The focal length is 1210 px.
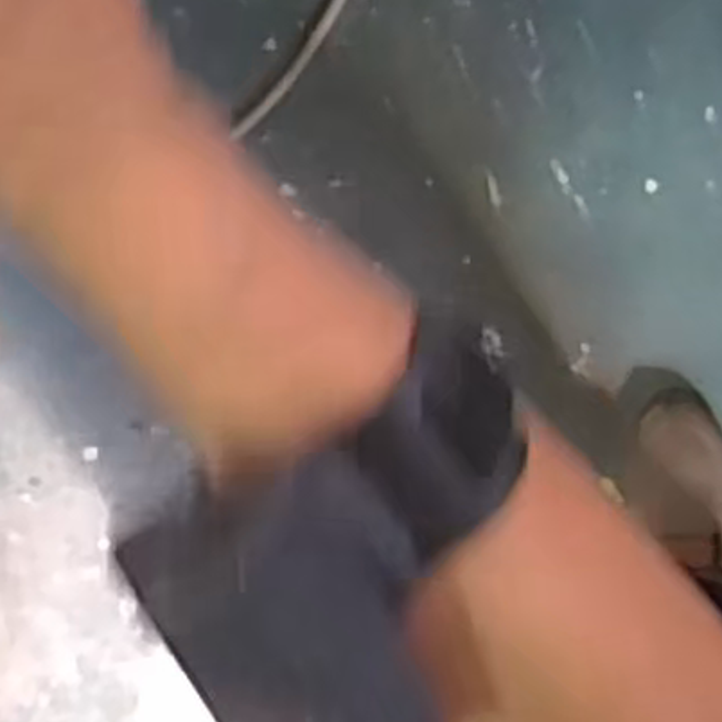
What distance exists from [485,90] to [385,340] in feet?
2.420

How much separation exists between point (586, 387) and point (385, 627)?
0.794 metres

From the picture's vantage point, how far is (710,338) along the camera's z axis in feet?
3.210

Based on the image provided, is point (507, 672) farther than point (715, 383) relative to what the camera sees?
No

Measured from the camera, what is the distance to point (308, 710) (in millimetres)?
207

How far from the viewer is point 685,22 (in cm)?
87.5

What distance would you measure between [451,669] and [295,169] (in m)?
0.758

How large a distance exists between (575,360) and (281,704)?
81.8 cm

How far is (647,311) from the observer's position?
38.33 inches

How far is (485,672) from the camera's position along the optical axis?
0.821 feet

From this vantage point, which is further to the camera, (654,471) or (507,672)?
(654,471)

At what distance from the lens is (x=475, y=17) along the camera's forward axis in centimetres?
91.5

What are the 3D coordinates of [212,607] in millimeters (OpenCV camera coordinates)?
(-21, 36, 195)

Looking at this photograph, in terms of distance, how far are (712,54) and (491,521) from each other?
2.411 feet

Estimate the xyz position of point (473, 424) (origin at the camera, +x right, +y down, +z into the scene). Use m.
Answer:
(0.022, 0.012, 0.235)

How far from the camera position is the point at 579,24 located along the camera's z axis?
896 millimetres

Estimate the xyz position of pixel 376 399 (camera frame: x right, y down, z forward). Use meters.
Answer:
(0.003, 0.007, 0.229)

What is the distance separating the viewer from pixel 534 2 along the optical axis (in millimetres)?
898

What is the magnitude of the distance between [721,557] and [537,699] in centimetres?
78.6

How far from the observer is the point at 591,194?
3.087 ft
